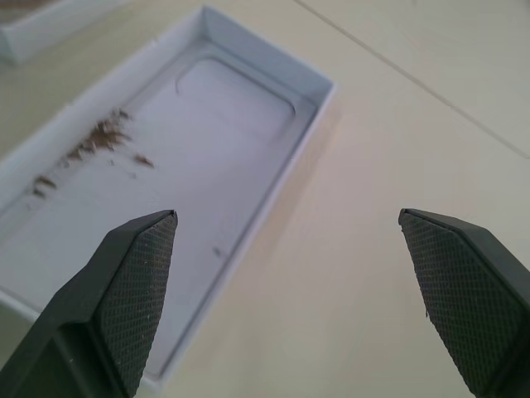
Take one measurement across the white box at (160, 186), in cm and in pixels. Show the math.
Actual span ~ 12.2 cm
Edge pixels: (50, 120), (250, 241)
Apparent span = sqrt((250 - 50)**2 + (241 - 120)**2) = 234 px
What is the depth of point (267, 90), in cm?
23.5
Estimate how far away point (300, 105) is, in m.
0.235
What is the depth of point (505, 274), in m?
0.062
